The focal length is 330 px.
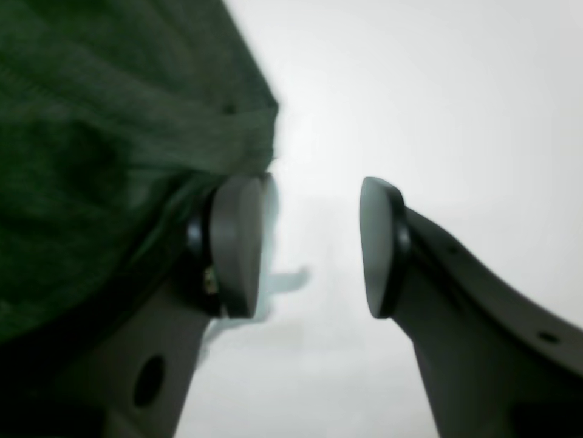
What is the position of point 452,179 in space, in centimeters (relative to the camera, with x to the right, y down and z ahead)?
(10.3, -2.5, 20.3)

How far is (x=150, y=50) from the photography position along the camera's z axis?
0.143 meters

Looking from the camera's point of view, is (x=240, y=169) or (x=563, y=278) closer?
(x=240, y=169)

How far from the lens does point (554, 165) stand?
0.720ft

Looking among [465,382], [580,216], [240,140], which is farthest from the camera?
[580,216]

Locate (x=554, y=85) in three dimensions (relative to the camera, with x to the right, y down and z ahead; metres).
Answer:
(0.178, -0.091, 0.207)

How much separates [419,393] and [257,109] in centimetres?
22.7

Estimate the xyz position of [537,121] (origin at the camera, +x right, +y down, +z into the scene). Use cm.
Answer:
(16.7, -6.6, 21.0)

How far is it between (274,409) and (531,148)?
242mm

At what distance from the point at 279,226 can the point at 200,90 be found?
7.4cm

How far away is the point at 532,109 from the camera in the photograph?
0.207m

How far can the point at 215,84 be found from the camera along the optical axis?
0.158 meters

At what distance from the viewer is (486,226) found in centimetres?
21.9

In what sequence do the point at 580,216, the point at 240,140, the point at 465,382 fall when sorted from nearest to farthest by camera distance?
the point at 465,382 → the point at 240,140 → the point at 580,216

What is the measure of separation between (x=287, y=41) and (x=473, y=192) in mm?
148

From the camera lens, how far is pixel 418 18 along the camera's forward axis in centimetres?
17.7

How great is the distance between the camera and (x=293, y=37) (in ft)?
0.531

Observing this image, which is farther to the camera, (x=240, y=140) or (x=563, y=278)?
(x=563, y=278)

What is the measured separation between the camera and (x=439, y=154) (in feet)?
0.642

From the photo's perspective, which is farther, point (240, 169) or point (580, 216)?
point (580, 216)

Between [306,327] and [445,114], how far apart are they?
0.152 metres

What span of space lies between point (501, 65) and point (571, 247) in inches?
5.85

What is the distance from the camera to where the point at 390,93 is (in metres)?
0.180
